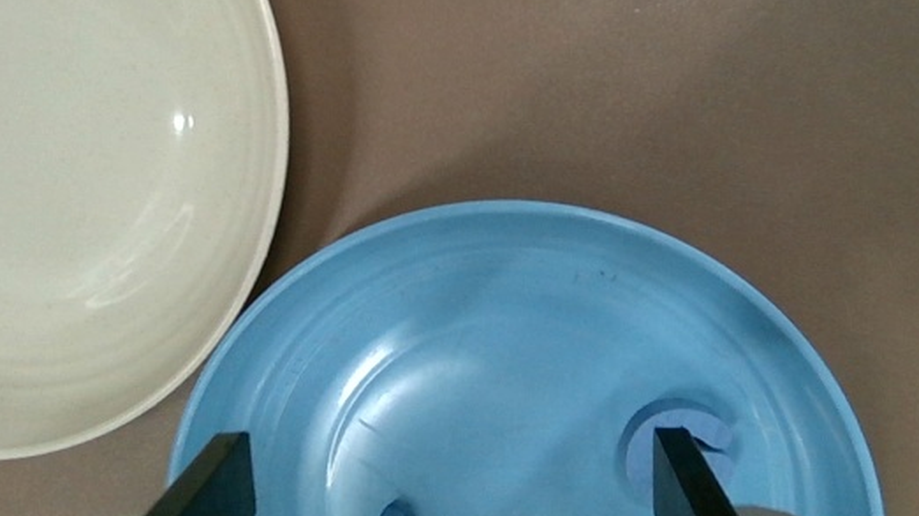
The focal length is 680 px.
**Question:** What's the approach-axis offset to the blue plate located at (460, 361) from the fingertips, in mm?
**Answer:** 43 millimetres

**Question:** In the tool frame, what is the left/right and up/down move toward the blue plate, in mm?
**Answer:** right 0 millimetres; up 4 millimetres

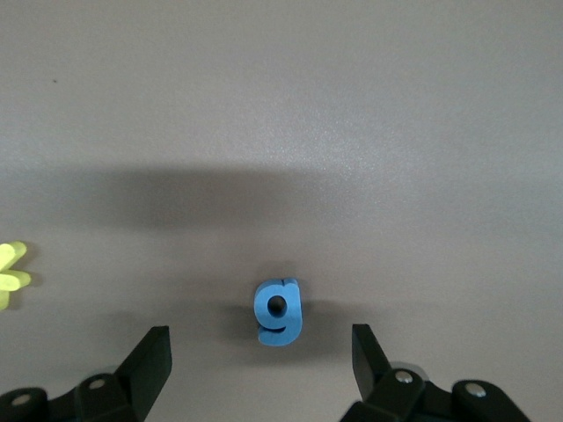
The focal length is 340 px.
**Question:** What's the approach-axis offset to the small blue foam letter from the fingertips, in mm?
**Answer:** 15 millimetres

**Question:** In the tool frame, what is the left/right and up/down move toward the small blue foam letter, in mm?
**Answer:** right 7 millimetres; up 13 millimetres

